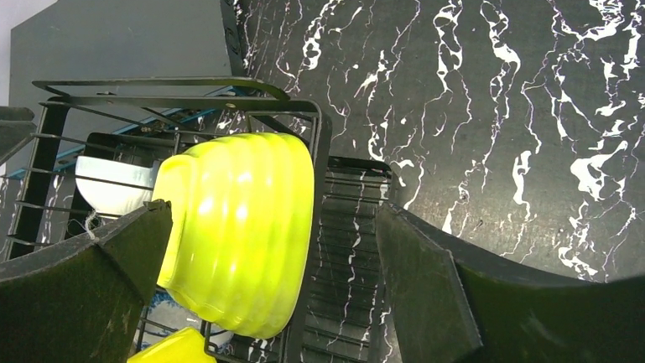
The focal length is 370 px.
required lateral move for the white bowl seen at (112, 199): Left
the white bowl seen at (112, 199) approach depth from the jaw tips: 0.155 m
